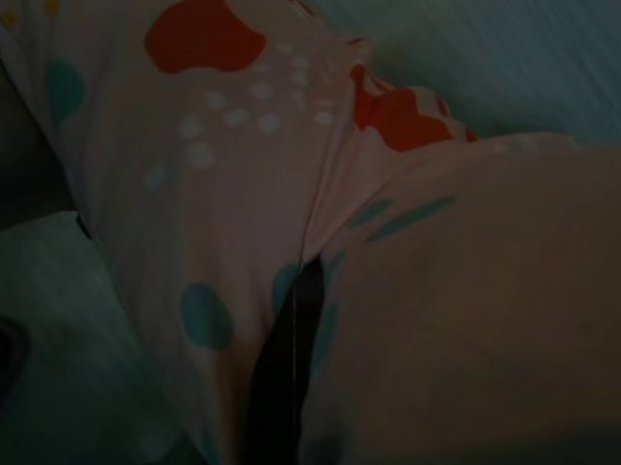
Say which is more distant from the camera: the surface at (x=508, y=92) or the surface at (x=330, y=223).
The surface at (x=508, y=92)
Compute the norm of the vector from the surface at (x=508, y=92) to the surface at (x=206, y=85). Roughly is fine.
~0.59 metres
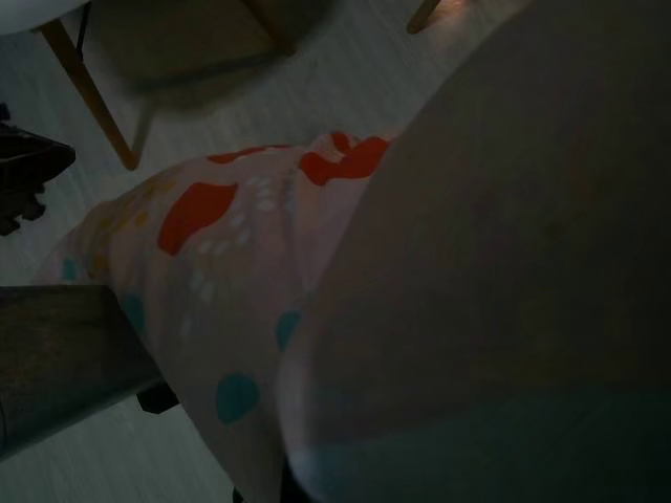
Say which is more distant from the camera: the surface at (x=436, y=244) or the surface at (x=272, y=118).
The surface at (x=272, y=118)
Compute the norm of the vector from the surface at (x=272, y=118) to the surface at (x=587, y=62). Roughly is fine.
~0.72 metres
